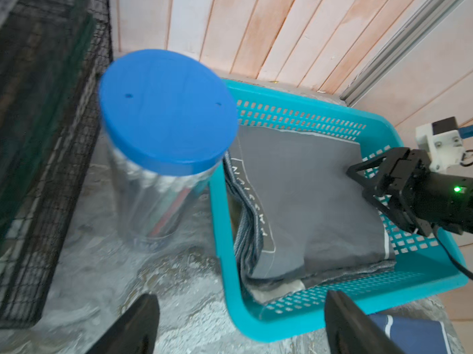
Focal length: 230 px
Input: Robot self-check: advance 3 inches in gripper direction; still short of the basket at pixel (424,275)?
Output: Yes
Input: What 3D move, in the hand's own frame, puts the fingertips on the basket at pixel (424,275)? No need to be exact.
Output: 0.24 meters right, 0.17 meters down and 0.15 meters forward.
